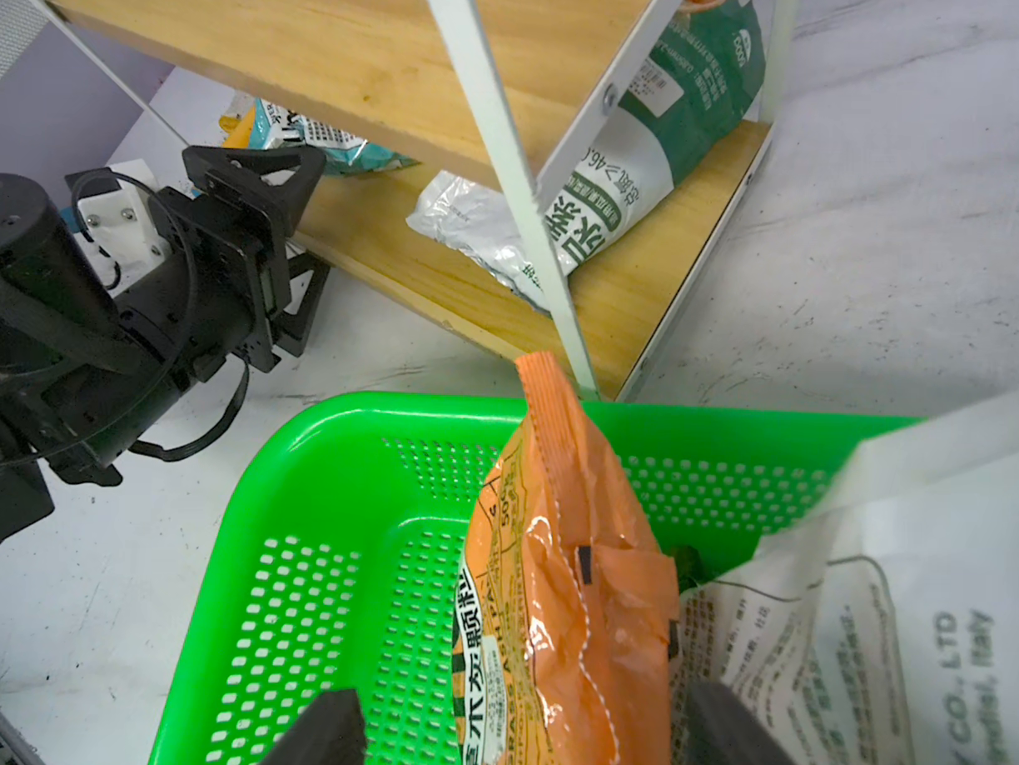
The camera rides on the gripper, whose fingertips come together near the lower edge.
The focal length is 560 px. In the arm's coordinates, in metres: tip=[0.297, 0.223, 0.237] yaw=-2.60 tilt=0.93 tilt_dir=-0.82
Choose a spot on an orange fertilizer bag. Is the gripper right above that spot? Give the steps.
Orange fertilizer bag: at (565, 611)
Going straight down, the gripper lands at: (578, 704)
Offset right in the image ≈ -0.003 m
Offset up in the image ≈ 0.022 m
Image right, in the arm's axes = (cos(yaw), sin(yaw)) = (cos(-2.60), sin(-2.60)) = (-0.857, -0.516)
Image up, in the arm's axes = (-sin(yaw), cos(yaw)) = (0.516, -0.857)
Move = offset right × image right + offset up × image up = -0.003 × (-0.857, -0.516) + 0.022 × (0.516, -0.857) = (0.014, -0.017) m
Target = tip + move = (0.297, 0.223) + (0.014, -0.017) = (0.311, 0.206) m
Length of the move = √(0.014² + (-0.017)²) = 0.022 m
Lined up (within 0.02 m)? 0.022 ≥ 0.02, so no
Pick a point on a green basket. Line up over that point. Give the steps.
Green basket: at (338, 545)
Going straight down, the gripper lands at: (578, 704)
Offset right in the image ≈ -0.154 m
Offset up in the image ≈ 0.068 m
Image right, in the arm's axes = (cos(yaw), sin(yaw)) = (cos(-2.60), sin(-2.60)) = (-0.857, -0.516)
Image up, in the arm's axes = (-sin(yaw), cos(yaw)) = (0.516, -0.857)
Move = offset right × image right + offset up × image up = -0.154 × (-0.857, -0.516) + 0.068 × (0.516, -0.857) = (0.167, 0.021) m
Target = tip + move = (0.297, 0.223) + (0.167, 0.021) = (0.464, 0.244) m
Length of the move = √(0.167² + 0.021²) = 0.168 m
Lined up before the move (within 0.02 m)? 0.168 ≥ 0.02, so no
